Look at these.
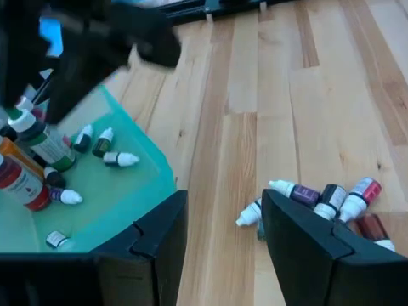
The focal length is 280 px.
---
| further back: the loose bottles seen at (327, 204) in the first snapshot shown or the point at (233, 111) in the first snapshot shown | the point at (233, 111) in the first snapshot shown |
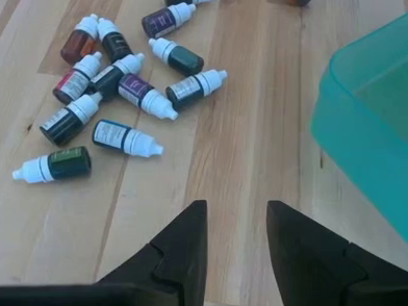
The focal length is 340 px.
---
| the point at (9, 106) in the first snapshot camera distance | 22.0 centimetres |
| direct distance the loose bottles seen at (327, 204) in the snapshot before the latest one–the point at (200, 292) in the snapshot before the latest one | 13.7 centimetres |
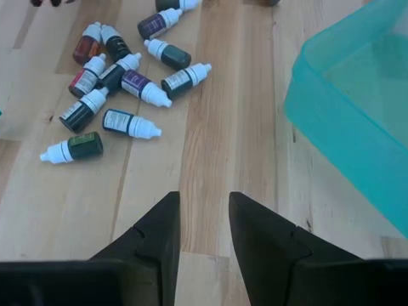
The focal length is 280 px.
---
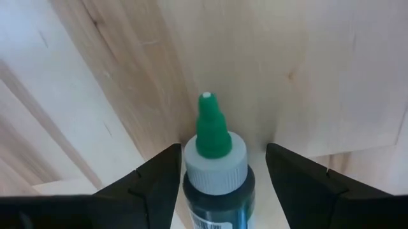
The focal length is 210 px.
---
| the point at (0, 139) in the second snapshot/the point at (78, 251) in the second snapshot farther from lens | the point at (0, 139) in the second snapshot |
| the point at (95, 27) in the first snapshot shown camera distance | 19.0 centimetres |
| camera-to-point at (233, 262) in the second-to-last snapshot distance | 20.1 centimetres |
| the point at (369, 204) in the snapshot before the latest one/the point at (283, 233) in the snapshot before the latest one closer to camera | the point at (283, 233) in the snapshot before the latest one |
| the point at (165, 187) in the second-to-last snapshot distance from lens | 21.9 centimetres |
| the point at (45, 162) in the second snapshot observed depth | 21.8 centimetres |
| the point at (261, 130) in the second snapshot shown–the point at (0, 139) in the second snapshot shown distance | 19.0 centimetres |
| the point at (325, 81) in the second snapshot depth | 20.9 centimetres |
